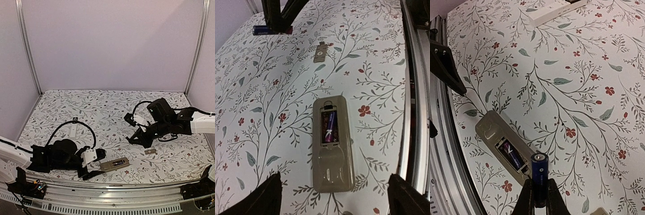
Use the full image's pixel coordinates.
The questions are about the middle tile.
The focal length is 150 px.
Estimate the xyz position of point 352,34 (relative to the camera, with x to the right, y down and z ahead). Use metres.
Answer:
(0.067, -0.168, 0.318)

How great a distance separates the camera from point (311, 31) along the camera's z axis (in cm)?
36.9

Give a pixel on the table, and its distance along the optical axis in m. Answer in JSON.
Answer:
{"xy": [380, 53], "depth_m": 0.264}

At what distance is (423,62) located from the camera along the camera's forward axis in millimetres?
229

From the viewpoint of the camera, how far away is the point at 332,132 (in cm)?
18.8

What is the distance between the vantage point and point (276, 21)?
12.6 cm

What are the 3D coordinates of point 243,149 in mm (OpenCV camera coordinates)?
(-137, 73, 236)

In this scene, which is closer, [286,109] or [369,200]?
[369,200]

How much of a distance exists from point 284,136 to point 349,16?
35.7 cm

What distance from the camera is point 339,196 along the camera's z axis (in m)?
0.16

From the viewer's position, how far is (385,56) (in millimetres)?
258

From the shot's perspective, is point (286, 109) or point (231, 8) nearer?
point (286, 109)

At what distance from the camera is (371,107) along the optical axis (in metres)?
0.21

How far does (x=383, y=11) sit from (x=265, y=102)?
392mm

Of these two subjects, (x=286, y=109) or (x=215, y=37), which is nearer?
(x=286, y=109)

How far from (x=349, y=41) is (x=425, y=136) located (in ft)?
0.80

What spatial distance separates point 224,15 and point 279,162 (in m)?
0.73

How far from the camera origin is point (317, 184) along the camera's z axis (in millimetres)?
159
